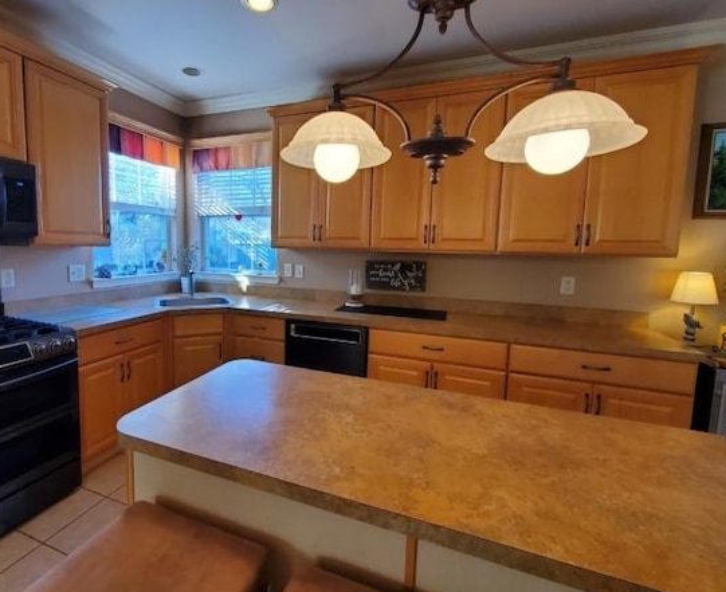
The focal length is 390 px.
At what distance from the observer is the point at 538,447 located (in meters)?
1.07

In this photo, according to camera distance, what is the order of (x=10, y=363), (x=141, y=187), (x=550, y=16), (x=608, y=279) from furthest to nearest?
(x=141, y=187)
(x=608, y=279)
(x=550, y=16)
(x=10, y=363)

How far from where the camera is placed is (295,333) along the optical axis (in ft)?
9.02

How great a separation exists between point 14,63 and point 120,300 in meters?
1.67

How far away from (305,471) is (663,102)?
265cm

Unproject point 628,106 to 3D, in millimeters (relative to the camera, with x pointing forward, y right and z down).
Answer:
(2224, 1509, -1085)

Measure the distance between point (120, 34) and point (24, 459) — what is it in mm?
2465

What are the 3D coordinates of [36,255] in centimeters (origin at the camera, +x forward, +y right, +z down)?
(239, -210, -26)

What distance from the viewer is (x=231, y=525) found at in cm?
108

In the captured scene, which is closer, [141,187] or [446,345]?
[446,345]

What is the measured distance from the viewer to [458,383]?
2.45 m

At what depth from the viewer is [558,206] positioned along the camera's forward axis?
2402 millimetres

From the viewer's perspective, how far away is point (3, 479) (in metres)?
1.79

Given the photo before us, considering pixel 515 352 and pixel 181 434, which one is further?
pixel 515 352

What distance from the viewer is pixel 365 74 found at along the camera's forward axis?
2.90 metres

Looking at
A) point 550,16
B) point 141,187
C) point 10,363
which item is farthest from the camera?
point 141,187

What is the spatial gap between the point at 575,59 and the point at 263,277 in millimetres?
2822

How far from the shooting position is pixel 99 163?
7.95 ft

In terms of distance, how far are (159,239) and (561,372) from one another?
3.35 metres

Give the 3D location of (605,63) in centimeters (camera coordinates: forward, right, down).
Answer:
(221, 138, -133)

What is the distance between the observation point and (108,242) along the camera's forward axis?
8.34 feet

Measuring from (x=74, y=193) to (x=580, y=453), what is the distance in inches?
112

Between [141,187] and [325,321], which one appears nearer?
[325,321]
